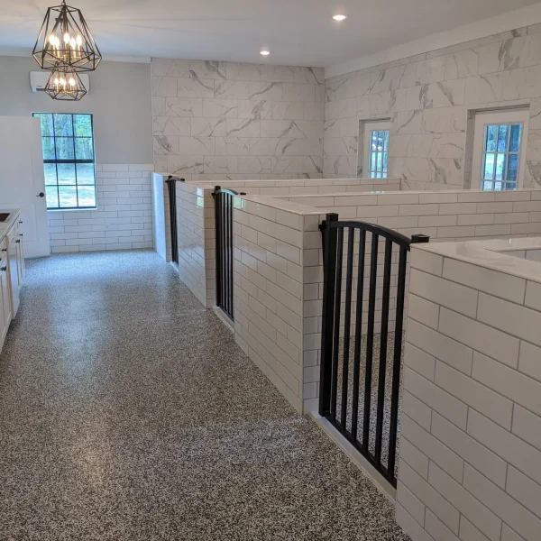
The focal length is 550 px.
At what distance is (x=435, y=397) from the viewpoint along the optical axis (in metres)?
1.94

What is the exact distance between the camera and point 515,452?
1590mm

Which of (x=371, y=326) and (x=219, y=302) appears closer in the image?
(x=371, y=326)

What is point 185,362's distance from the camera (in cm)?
398

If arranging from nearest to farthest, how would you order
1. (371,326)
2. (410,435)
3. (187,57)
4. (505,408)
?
(505,408) → (410,435) → (371,326) → (187,57)

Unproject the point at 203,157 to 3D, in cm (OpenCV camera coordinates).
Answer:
(-105, -176, 864)

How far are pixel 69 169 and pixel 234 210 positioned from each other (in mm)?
5064

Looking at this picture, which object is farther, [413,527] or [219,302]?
[219,302]

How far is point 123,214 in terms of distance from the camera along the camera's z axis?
866 centimetres

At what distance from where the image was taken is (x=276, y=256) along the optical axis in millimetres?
3346

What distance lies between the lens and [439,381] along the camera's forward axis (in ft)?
6.31

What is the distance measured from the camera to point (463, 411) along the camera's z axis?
1.80 metres

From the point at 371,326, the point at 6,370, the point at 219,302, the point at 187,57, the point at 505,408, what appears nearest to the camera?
the point at 505,408

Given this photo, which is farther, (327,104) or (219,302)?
(327,104)

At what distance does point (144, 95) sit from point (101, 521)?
7117 millimetres

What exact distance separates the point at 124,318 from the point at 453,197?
118 inches

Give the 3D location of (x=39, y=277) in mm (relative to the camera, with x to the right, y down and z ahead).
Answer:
(-2806, 82, 6727)

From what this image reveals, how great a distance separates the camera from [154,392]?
3494 mm

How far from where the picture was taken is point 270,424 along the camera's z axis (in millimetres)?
3061

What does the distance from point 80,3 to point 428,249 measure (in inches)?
179

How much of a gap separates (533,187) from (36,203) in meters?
6.34

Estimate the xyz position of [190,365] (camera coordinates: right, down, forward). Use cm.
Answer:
(-56, 67, 392)

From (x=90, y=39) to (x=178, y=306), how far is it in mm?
2652
